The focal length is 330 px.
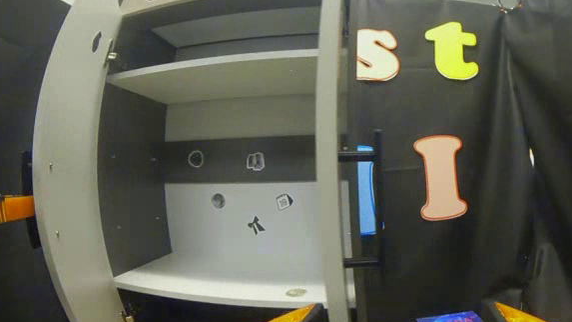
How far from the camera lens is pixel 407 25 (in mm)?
1011

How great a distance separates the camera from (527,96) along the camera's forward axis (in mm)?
838

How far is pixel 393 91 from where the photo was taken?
3.267 ft

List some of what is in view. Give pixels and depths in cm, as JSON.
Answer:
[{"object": "open shoe cabinet", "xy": [232, 105], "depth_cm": 79.0}, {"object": "small stickers", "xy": [256, 223], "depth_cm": 77.1}]

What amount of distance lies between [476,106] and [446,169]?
0.923 ft

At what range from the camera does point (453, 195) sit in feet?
3.061

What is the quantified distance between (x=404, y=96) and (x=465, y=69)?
26.6 cm

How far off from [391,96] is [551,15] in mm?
626

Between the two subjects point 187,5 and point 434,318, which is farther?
point 434,318

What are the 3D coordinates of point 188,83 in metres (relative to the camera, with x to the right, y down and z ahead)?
(-0.210, -0.173, 0.626)

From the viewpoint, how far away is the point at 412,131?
0.975m

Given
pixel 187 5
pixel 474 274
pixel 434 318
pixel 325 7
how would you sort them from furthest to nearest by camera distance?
pixel 474 274 > pixel 434 318 > pixel 187 5 > pixel 325 7

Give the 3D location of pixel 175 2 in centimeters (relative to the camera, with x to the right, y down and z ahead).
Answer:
(-24.2, -32.7, 52.3)

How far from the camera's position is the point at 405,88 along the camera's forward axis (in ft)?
3.254

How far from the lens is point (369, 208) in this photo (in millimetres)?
909

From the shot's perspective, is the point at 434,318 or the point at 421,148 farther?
the point at 421,148

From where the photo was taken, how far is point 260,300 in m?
0.501

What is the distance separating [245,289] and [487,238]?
0.814m
